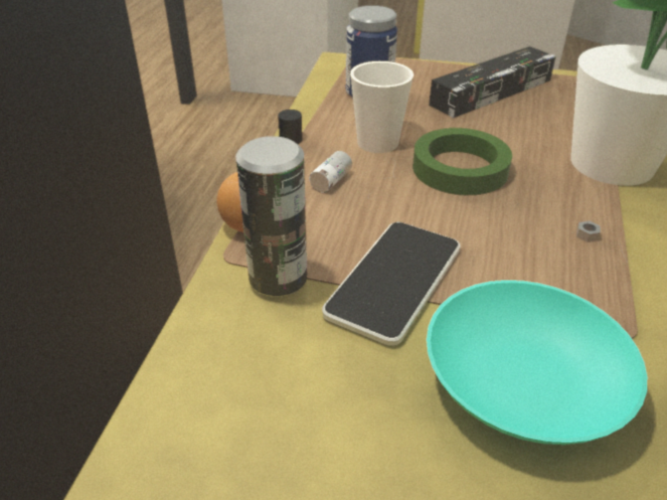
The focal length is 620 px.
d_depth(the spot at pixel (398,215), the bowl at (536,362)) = 15.4 centimetres.
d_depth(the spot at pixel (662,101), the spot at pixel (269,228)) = 11.3 centimetres.
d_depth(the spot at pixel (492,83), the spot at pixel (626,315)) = 28.7 centimetres.
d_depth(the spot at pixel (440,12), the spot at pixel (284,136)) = 143.3 centimetres.
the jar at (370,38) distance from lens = 78.4 centimetres.
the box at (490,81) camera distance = 81.4 centimetres.
